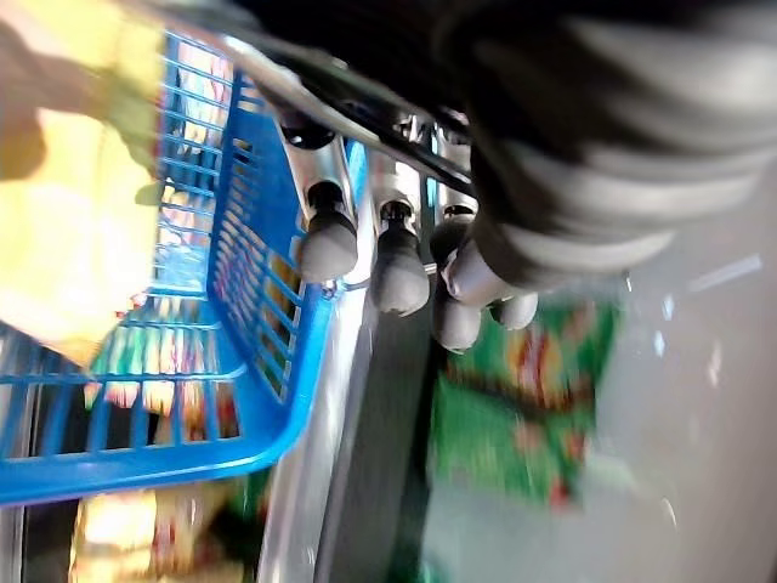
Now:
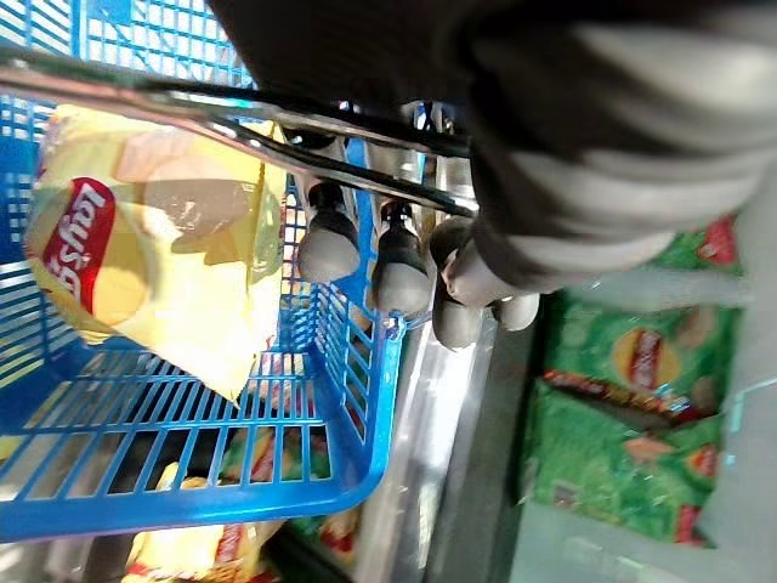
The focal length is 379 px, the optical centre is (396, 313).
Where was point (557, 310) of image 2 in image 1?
hidden
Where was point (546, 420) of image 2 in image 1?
[445, 413]
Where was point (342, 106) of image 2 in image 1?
moved
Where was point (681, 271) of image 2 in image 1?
hidden
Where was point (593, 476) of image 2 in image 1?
[481, 459]
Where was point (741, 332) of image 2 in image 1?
[619, 326]
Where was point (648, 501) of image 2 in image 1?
[527, 477]
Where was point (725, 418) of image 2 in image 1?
[597, 405]
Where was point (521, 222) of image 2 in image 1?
on the gripper
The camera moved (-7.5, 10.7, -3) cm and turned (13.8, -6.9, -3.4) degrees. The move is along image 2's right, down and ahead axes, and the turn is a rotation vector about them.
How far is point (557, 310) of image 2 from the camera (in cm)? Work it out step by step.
In image 1: hidden, so can't triangulate
Depth ≈ 46.4 cm
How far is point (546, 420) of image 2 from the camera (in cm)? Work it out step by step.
In image 1: (445, 413)
Lens distortion: small
Corrected for the turn = (445, 413) rotated by (-13.8, 6.9, 3.4) degrees = (490, 528)
Shift in y = 528 - 420 = 108 px
Pixels from centre = 528 - 313 = 215 px
Depth = (focal length · move down - pixels from centre · move ahead) / shift = (379 · 10.7 - 215 · (-3)) / 108 = (4055.3 - (-645)) / 108 = 4700.3 / 108 = 43.5 cm
